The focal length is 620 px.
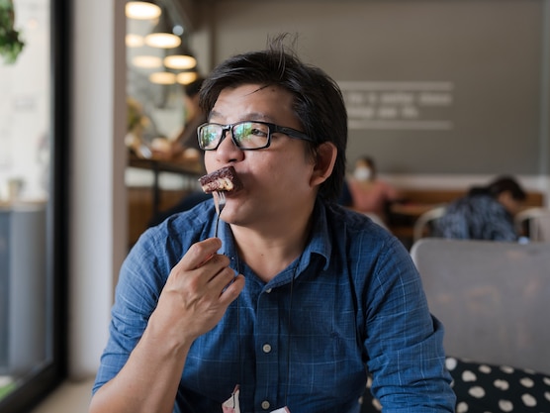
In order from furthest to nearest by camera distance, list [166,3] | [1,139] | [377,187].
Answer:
[377,187] → [166,3] → [1,139]

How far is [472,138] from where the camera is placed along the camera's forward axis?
829 cm

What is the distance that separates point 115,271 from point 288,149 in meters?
1.82

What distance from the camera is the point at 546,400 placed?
1.66 meters

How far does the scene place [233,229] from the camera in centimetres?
129

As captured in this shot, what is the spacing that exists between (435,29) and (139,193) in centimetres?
591

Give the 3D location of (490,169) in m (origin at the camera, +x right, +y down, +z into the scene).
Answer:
(2.84, -0.48, 8.29)

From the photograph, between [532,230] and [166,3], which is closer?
[532,230]

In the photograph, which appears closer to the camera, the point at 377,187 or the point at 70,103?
the point at 70,103

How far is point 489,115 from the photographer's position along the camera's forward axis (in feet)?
27.2

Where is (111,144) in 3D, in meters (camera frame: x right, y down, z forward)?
(-0.72, -0.27, 2.72)

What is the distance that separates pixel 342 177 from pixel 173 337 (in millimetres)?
546

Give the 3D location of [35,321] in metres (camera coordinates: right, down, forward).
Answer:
(-1.07, 0.51, 2.78)

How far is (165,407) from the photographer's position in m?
1.12

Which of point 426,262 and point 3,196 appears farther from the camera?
point 3,196

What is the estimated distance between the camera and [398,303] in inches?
48.9

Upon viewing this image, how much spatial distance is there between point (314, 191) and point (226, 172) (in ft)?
0.91

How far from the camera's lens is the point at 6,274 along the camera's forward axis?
2656 mm

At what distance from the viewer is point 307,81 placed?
4.01ft

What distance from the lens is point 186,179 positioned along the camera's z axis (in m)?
5.61

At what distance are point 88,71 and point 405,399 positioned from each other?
209 centimetres

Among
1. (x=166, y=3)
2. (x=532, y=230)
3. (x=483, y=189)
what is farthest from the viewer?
(x=166, y=3)

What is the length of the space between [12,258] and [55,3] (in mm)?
1109
